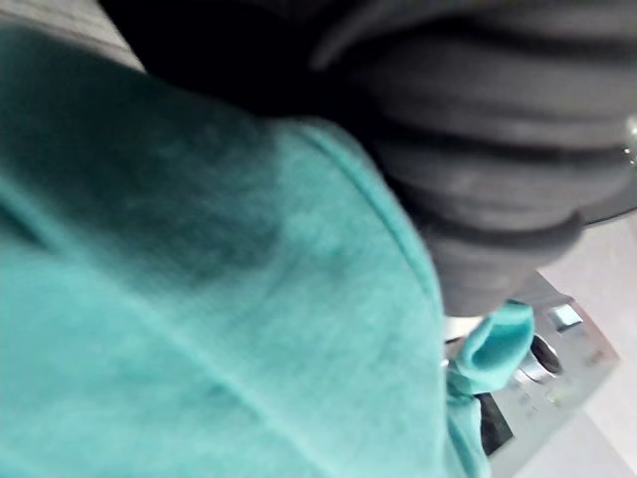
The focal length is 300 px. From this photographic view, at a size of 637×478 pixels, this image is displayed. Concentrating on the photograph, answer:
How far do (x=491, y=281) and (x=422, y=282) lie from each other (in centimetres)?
3.2

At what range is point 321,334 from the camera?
52 millimetres

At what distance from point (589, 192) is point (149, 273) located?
0.085 metres

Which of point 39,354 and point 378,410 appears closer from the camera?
point 39,354

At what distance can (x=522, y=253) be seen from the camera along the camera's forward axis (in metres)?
0.070

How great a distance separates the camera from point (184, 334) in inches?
1.83

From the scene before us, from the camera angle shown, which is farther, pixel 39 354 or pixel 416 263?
pixel 416 263

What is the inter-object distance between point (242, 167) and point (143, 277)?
0.022 m

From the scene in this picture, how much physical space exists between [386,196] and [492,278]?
0.149ft

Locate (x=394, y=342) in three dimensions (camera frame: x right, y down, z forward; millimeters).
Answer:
(14, 19, 60)

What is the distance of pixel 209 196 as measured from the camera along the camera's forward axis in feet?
0.149

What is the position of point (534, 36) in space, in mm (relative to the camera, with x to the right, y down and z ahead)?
(28, -28, 40)

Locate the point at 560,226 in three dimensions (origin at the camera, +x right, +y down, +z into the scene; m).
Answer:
(0.055, -0.005, 0.070)

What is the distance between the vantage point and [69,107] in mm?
40

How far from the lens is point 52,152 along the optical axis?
38 mm

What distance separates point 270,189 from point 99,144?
0.023 meters

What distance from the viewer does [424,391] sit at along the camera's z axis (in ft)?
0.220

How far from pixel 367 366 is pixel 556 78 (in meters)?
0.055

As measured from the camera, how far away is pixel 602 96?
46mm

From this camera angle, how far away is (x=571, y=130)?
0.163ft
